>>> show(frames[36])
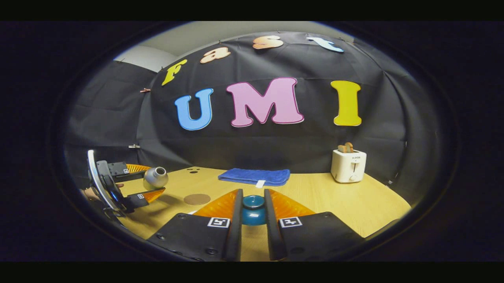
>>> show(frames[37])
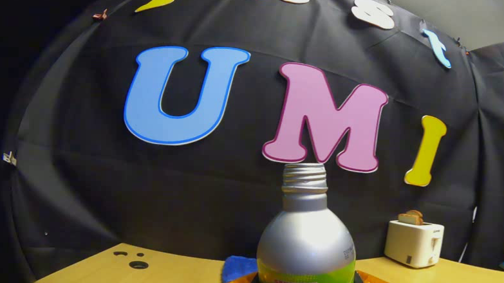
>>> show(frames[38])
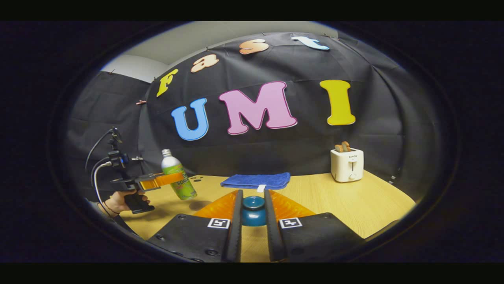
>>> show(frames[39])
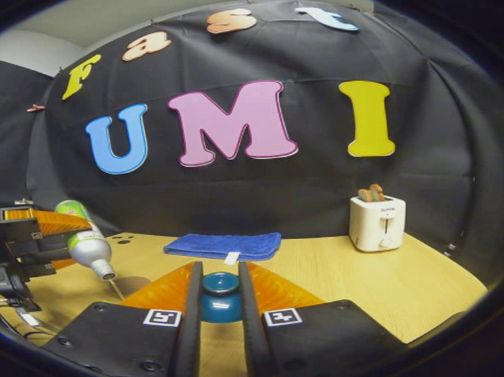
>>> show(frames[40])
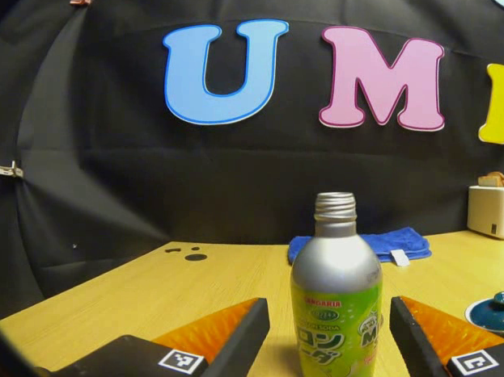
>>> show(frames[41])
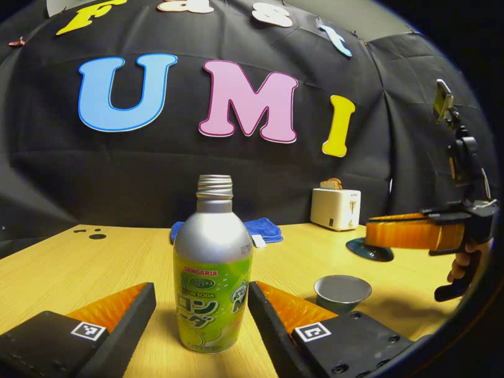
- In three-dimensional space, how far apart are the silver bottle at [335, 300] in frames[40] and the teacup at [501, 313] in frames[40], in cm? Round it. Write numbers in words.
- Seventeen centimetres.
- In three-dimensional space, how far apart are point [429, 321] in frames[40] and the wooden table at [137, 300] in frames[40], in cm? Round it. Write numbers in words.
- Thirty-nine centimetres.
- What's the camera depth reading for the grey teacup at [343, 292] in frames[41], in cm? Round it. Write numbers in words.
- Twenty centimetres.
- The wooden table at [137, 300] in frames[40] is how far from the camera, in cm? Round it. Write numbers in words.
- Thirty-four centimetres.
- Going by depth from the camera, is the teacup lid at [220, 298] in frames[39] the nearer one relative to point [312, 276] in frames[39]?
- Yes.
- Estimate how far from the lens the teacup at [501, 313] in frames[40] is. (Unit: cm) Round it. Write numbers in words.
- Thirteen centimetres.
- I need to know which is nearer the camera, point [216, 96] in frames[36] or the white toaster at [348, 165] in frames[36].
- The white toaster at [348, 165] in frames[36].
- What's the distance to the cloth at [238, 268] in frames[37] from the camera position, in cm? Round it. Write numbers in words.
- Forty centimetres.
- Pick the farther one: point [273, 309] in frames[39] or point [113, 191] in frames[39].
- Point [113, 191] in frames[39].
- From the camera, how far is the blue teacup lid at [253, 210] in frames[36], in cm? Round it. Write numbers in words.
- Eleven centimetres.
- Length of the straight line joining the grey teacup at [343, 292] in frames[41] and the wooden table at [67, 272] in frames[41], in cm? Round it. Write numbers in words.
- Forty-two centimetres.
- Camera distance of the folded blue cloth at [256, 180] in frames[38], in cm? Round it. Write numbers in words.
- Fifty-seven centimetres.
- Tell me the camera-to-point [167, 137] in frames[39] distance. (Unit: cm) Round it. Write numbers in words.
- Fifty-six centimetres.
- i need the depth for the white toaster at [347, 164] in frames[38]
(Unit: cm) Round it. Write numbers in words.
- Thirty-one centimetres.
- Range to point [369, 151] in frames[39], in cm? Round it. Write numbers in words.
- Forty-five centimetres.
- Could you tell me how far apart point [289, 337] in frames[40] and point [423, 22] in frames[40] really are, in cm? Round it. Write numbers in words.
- Ninety-two centimetres.
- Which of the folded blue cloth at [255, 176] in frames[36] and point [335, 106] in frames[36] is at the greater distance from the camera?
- The folded blue cloth at [255, 176] in frames[36].
